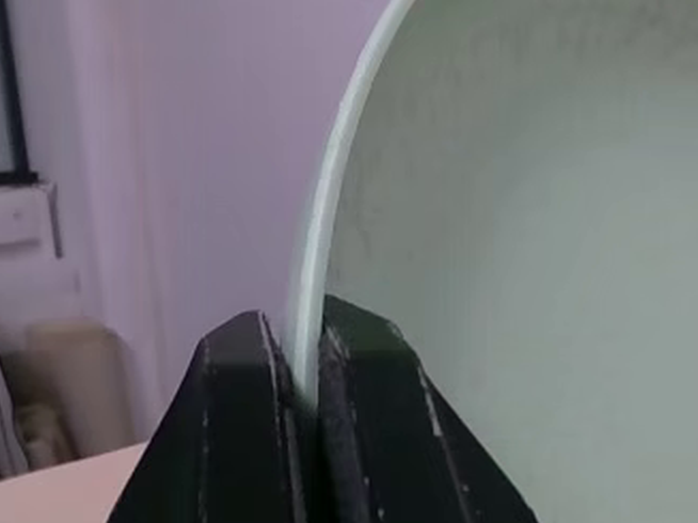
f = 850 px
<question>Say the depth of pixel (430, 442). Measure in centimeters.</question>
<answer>7.0 centimeters.</answer>
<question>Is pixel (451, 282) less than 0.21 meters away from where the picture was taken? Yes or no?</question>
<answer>Yes.</answer>
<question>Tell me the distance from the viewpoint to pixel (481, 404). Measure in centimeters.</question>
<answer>12.7 centimeters.</answer>
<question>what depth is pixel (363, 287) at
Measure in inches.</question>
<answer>4.5 inches.</answer>
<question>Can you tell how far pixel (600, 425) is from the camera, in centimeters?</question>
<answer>13.9 centimeters.</answer>
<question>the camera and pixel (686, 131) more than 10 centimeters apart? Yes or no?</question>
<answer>Yes.</answer>
